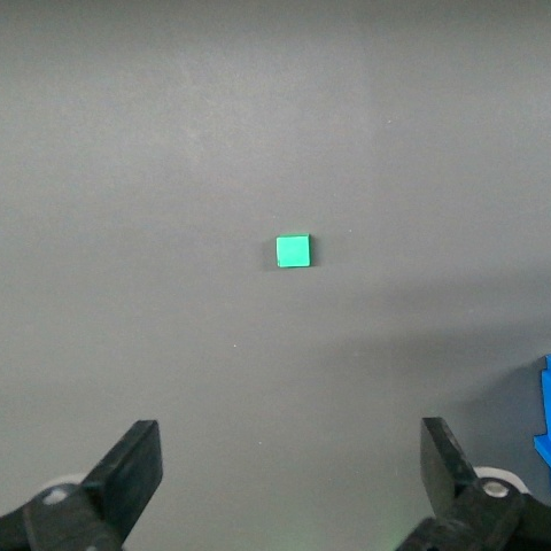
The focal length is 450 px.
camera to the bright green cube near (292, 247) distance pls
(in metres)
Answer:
Roughly 0.542 metres.
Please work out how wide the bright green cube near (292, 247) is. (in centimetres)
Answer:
Roughly 3.9 centimetres.
